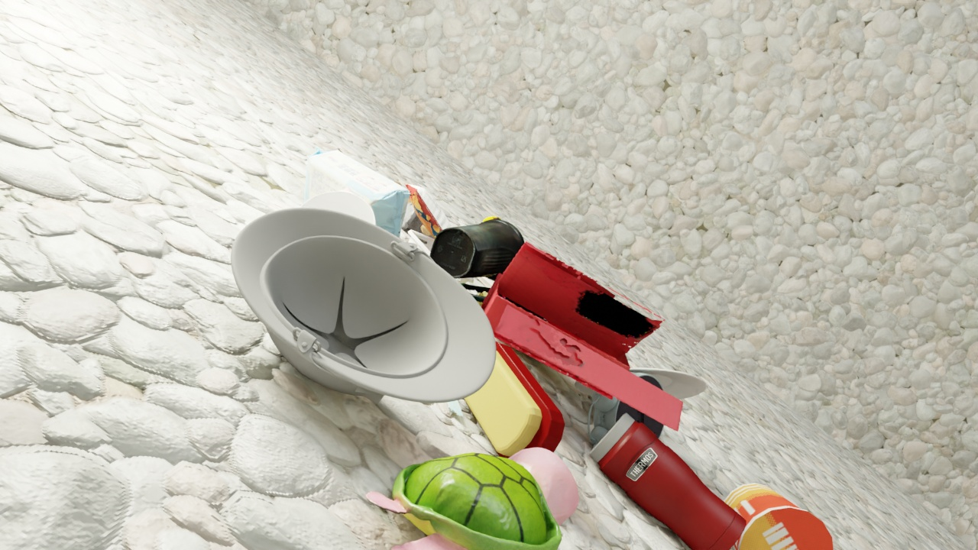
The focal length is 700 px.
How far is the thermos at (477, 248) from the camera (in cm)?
105.8
